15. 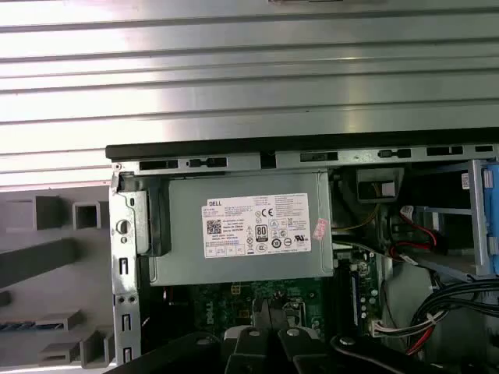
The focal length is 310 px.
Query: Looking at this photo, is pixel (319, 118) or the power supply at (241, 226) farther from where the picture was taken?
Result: pixel (319, 118)
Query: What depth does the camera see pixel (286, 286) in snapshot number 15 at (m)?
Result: ~0.363 m
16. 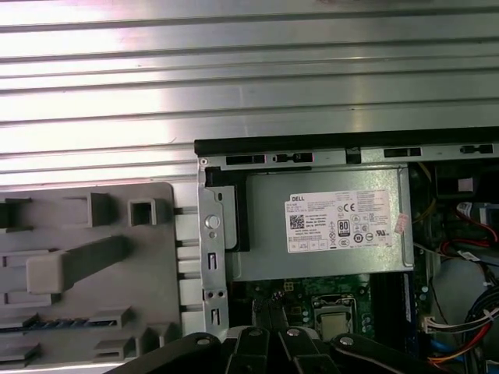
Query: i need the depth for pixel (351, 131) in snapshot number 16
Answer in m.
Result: ~0.388 m
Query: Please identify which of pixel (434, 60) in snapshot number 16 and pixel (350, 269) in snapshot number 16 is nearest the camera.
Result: pixel (350, 269) in snapshot number 16
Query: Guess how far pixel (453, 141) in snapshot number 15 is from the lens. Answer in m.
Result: ~0.218 m
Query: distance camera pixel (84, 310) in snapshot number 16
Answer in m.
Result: ~0.367 m
